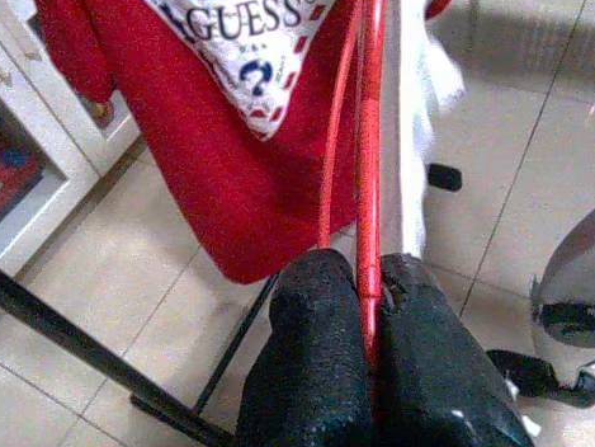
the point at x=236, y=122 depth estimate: 65.7 centimetres.
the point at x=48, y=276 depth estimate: 110.6 centimetres.
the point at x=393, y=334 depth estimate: 6.9 centimetres.
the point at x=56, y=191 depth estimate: 112.7 centimetres.
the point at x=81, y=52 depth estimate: 53.0 centimetres.
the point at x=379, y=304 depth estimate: 7.7 centimetres.
